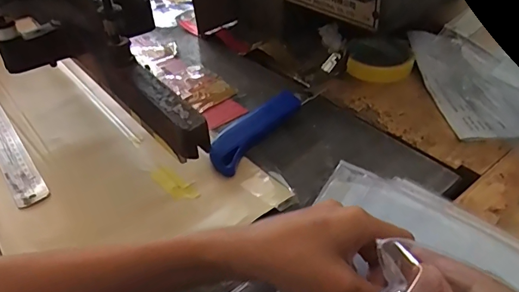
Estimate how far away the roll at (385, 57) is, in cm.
55.3
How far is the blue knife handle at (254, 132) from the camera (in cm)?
43.7
